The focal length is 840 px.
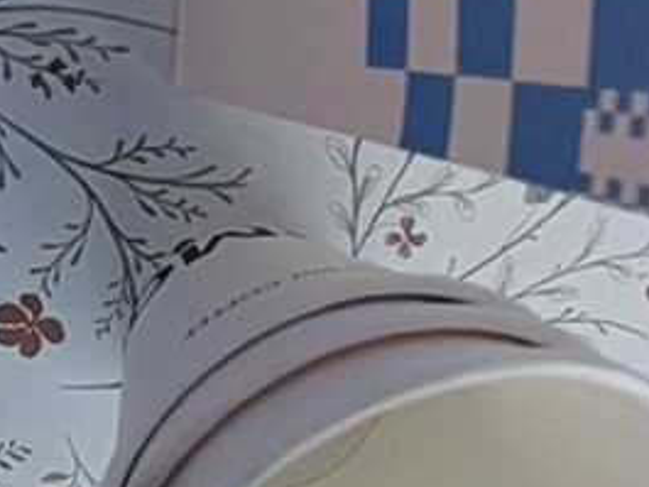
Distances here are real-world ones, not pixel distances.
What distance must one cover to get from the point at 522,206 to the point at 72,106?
0.137 m

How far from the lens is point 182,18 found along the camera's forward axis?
0.205m

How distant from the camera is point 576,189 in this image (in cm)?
7.8

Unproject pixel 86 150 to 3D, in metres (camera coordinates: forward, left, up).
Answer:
(0.208, 0.061, 0.024)

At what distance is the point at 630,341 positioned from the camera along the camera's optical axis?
0.281 meters

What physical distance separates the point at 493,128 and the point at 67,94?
143 mm

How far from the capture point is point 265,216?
8.98 inches

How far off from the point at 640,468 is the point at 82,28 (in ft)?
0.534

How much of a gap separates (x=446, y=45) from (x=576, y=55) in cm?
2.4

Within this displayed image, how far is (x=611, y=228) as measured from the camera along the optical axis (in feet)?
0.875

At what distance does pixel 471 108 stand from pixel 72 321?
0.154 meters

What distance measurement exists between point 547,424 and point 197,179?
0.117 metres

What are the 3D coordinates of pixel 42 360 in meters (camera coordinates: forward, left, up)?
(0.218, 0.076, -0.034)

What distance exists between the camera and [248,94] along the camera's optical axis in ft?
0.530

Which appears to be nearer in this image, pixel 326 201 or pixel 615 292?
pixel 326 201

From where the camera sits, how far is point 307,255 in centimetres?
22.1

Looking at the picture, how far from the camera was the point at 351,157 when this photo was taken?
232 millimetres

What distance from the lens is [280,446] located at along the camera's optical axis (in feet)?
0.296

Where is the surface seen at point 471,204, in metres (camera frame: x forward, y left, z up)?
(0.247, -0.044, 0.011)
